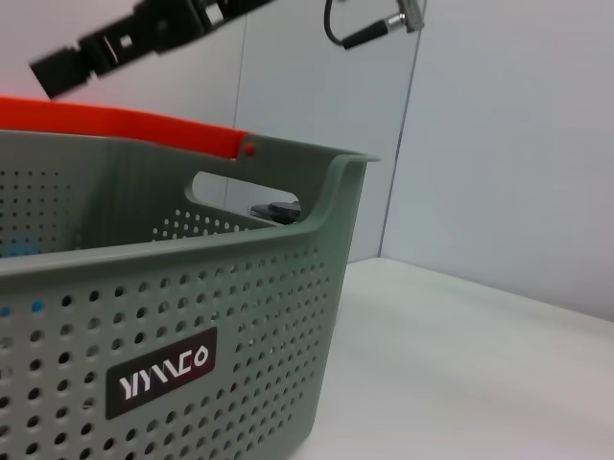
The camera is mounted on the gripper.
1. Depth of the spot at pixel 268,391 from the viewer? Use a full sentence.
Judging by eye, the spot at pixel 268,391 is 314 mm from the camera.
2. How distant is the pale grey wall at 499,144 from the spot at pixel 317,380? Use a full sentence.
From the spot at pixel 317,380 to the pale grey wall at 499,144 it is 587 mm.
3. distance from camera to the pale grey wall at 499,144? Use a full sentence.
Measured from the camera, the pale grey wall at 499,144 is 838 mm away.
